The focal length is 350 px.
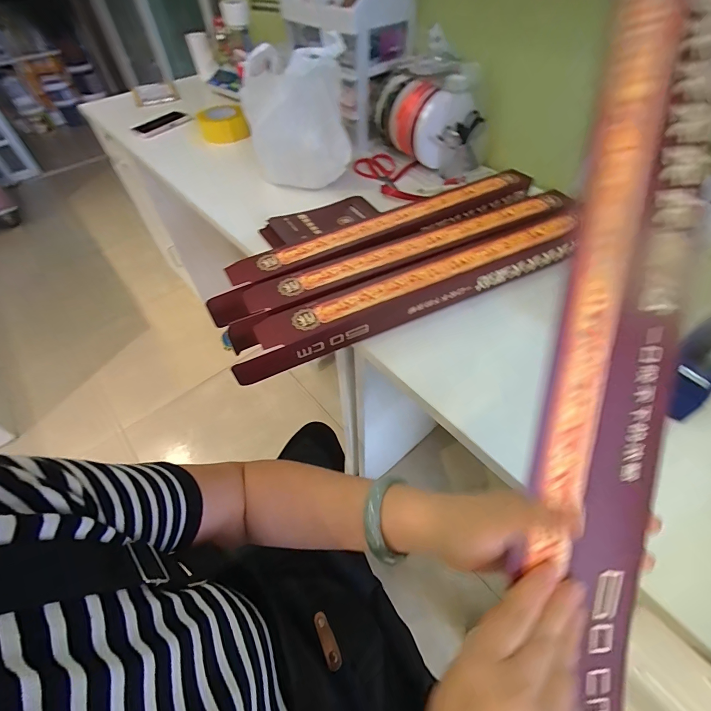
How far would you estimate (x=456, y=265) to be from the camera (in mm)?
550

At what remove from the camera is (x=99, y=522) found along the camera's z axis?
20.9 cm

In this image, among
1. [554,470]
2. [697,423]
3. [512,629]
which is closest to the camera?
[512,629]

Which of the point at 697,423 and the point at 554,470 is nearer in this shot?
the point at 554,470

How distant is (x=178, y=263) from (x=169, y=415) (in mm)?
629

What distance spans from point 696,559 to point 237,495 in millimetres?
469

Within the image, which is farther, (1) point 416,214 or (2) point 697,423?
(1) point 416,214

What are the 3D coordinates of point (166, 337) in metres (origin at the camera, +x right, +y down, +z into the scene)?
(-0.922, -0.086, 1.726)

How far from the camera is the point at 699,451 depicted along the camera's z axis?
16.53 inches

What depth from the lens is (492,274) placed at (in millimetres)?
566

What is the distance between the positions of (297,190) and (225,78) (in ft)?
2.828

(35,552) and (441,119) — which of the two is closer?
(35,552)

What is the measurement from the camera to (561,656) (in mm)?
216

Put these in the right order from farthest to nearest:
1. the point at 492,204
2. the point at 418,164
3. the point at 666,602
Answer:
1. the point at 418,164
2. the point at 492,204
3. the point at 666,602

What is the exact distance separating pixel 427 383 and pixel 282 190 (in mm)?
609

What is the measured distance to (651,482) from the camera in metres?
0.262

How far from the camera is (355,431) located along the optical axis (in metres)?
0.758

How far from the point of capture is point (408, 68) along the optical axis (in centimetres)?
82.7

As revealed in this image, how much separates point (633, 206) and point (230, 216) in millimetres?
1043

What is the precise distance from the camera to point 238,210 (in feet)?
3.375

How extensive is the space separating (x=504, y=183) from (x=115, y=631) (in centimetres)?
82.7

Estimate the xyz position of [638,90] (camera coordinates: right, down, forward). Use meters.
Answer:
(0.197, -0.185, 0.246)

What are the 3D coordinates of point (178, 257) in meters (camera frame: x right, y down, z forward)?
(-0.710, -0.393, 1.418)
